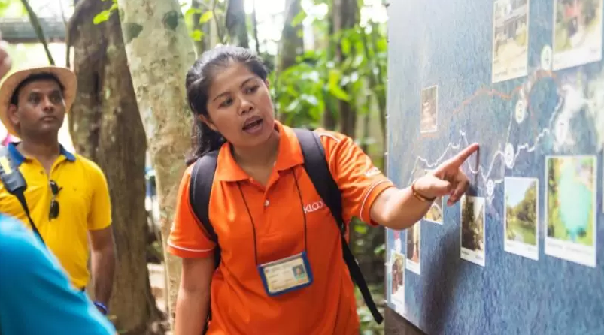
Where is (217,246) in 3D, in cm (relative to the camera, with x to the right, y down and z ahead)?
(-28, 26, 198)

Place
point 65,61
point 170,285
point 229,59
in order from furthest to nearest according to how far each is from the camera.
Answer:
1. point 65,61
2. point 170,285
3. point 229,59

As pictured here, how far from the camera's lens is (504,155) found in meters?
1.39

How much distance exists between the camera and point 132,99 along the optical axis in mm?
4690

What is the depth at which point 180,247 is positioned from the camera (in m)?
1.94

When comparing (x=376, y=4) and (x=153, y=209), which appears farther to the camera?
(x=153, y=209)

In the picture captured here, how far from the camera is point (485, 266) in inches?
58.8

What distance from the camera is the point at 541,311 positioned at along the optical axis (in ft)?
4.13

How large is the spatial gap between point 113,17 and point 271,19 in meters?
2.04

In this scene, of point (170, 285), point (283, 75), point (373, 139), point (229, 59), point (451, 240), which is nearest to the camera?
point (451, 240)

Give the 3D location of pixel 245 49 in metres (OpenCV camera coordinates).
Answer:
(-0.19, -0.40, 2.05)

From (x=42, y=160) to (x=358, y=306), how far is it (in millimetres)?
3181

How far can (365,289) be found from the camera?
197 cm

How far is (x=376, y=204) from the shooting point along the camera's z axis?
68.4 inches

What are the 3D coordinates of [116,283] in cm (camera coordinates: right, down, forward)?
(-151, 95, 482)

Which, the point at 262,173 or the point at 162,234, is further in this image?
the point at 162,234

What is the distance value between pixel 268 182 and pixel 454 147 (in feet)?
1.90

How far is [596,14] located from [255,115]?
1.08m

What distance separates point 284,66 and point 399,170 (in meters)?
4.82

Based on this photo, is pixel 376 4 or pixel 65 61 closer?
pixel 65 61

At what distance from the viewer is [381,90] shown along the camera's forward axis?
5.76m

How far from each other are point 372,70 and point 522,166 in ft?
14.5

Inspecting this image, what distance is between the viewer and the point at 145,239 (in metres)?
4.94
